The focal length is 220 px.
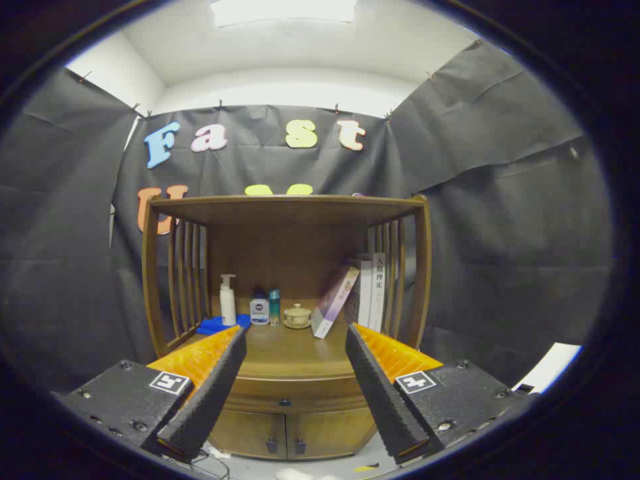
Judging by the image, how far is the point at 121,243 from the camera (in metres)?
0.80

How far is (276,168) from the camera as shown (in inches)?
44.71

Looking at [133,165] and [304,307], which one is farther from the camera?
[133,165]

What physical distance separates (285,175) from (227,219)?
0.71 meters

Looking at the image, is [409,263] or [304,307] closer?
[304,307]

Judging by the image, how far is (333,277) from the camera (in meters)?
0.68

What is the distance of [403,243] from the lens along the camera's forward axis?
48.5 cm

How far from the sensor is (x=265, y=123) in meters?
1.16

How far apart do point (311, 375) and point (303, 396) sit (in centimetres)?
6.4

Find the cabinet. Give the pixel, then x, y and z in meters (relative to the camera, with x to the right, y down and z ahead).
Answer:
(285,266), at (-0.113, 0.098, 0.687)

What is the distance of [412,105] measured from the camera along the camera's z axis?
3.370 feet

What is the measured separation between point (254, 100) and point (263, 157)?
63.5 cm

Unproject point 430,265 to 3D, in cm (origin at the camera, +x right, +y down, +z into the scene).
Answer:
(22.0, 5.5, 38.2)

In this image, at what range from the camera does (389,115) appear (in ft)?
4.32

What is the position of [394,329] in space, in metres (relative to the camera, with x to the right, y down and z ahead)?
(0.206, 0.270, 0.505)

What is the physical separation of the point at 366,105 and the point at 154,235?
1773mm

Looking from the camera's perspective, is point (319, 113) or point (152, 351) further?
point (319, 113)

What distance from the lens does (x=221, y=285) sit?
587 mm
